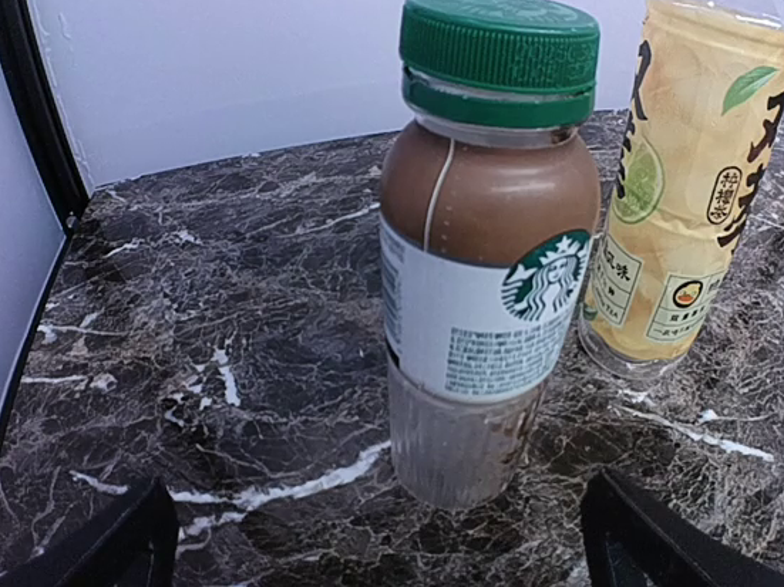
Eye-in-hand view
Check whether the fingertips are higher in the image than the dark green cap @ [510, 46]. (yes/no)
No.
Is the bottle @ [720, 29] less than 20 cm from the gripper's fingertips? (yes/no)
Yes.
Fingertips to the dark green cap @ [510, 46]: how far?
9.2 cm.
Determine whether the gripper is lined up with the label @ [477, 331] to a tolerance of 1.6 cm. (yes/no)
No.
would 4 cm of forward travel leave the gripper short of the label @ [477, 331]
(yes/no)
No.
